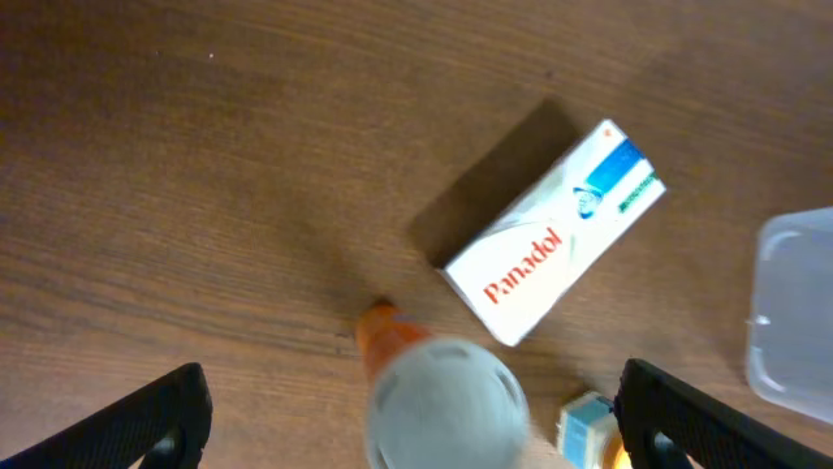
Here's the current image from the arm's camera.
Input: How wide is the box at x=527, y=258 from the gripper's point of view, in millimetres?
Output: about 49 millimetres
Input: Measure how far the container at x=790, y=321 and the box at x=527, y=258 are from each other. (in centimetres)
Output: about 16.6 centimetres
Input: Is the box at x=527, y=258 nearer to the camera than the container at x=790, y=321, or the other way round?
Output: the box
